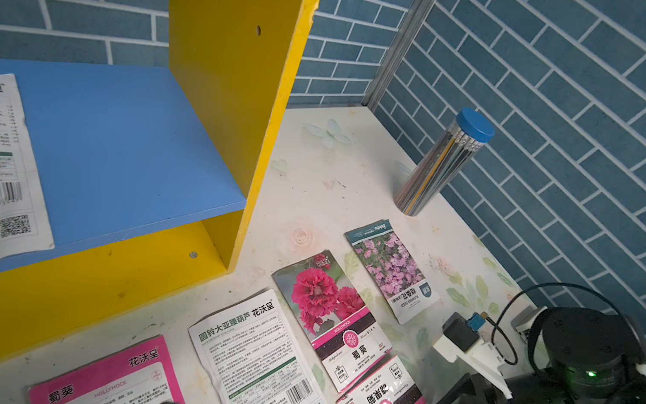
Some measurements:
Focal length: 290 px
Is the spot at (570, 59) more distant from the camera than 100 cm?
no

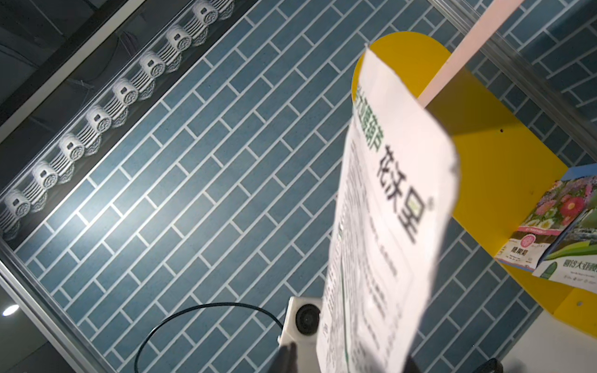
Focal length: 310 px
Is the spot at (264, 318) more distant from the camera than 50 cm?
yes

